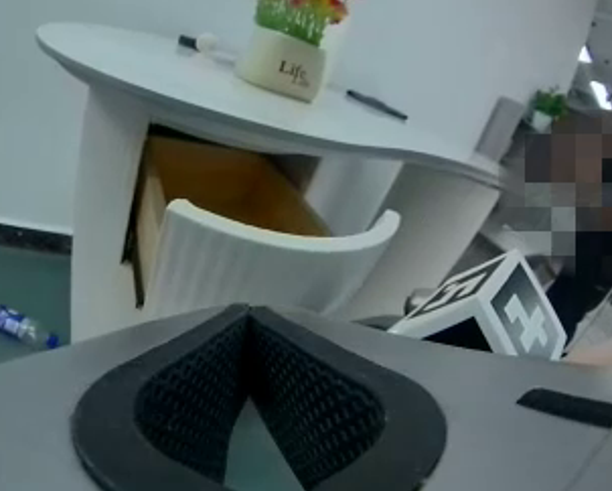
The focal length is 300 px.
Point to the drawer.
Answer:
(264, 246)

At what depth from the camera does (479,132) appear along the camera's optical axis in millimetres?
1361

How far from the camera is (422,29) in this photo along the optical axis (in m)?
0.872

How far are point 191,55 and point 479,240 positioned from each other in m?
1.468

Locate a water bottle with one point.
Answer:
[7,321]

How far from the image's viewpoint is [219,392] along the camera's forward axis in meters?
0.098

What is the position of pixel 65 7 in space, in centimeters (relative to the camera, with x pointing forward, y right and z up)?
(40.8, -53.0, 51.2)

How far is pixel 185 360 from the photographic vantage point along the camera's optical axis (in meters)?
0.081

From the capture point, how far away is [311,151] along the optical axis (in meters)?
0.267

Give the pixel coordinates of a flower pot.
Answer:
(288,35)

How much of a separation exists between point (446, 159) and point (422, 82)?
0.715m

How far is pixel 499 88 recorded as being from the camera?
1250 mm

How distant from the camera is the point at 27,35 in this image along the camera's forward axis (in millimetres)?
403

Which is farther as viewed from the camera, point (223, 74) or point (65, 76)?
point (65, 76)

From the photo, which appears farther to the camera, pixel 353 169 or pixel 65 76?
pixel 353 169

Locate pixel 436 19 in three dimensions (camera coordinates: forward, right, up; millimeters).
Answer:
(870, 500, 742)

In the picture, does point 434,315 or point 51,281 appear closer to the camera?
point 434,315

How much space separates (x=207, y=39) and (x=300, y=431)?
0.587 m

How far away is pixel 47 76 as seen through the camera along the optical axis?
0.487m

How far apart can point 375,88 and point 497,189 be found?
19.31 inches
